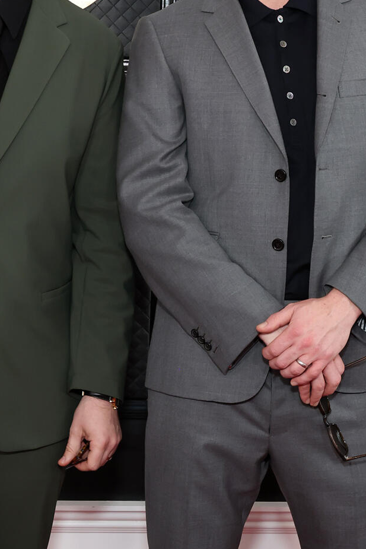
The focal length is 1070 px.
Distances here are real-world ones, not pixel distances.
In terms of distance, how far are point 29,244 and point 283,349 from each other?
0.54m

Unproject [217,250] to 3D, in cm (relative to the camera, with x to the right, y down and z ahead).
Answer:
(7, -4, 206)

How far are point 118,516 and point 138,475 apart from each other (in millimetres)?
120

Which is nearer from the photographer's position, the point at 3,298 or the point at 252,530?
the point at 3,298

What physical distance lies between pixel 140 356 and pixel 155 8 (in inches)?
34.9

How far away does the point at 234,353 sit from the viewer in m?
2.01

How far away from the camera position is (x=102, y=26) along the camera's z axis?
2.28m

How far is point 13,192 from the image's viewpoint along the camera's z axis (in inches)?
82.3

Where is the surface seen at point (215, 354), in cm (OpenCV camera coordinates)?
(6, 15, 204)

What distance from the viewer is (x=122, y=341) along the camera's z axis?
2222 millimetres

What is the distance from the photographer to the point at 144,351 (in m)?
2.86

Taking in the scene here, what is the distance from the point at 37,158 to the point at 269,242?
478 millimetres

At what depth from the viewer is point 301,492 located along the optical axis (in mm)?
2100

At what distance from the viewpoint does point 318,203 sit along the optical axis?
2.09 meters

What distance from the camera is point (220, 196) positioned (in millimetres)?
2109

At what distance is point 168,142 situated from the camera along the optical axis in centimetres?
210

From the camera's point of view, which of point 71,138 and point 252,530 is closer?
point 71,138

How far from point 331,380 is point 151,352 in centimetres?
39

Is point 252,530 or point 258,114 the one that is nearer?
point 258,114

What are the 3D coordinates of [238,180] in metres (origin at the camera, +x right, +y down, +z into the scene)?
(0.10, -0.18, 2.09)

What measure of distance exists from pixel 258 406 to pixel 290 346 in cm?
16
